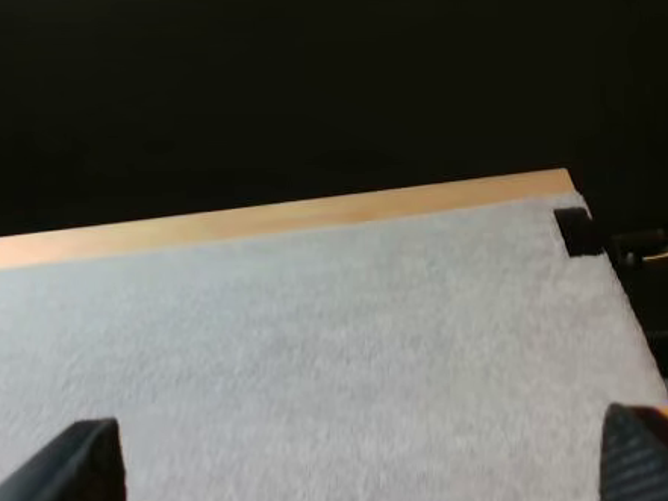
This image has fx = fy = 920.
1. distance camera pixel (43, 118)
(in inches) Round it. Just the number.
51
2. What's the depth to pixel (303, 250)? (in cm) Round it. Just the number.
77
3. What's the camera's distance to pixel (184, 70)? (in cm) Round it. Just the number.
127
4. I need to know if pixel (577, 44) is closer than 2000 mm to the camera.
Yes
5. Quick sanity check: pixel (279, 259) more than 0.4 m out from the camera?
Yes
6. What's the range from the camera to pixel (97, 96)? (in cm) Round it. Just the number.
129
